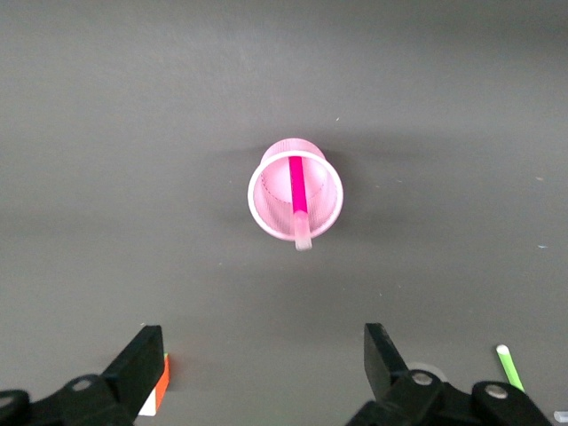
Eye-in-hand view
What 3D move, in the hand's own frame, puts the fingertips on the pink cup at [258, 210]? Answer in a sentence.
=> Using the gripper's own axes, the move from the fingertips to the pink cup at [258, 210] is 1.7 cm left, 5.3 cm up and 17.8 cm forward.
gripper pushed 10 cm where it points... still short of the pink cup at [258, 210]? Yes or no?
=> Yes.
